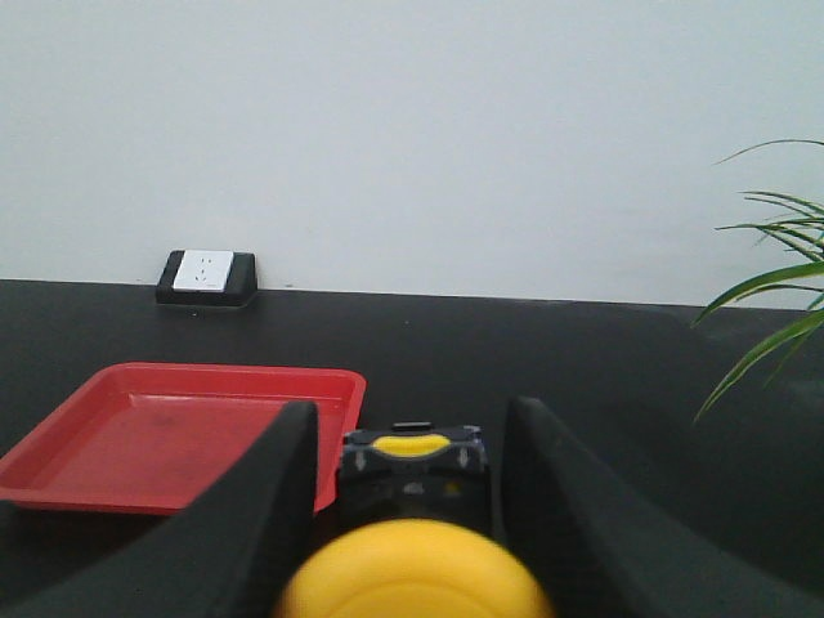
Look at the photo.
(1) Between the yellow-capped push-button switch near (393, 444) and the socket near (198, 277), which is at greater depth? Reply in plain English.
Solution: Farther: the socket
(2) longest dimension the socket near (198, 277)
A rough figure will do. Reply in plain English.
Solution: Best guess, 16 cm.
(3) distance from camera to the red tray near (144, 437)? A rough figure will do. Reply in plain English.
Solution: Depth: 70 cm.
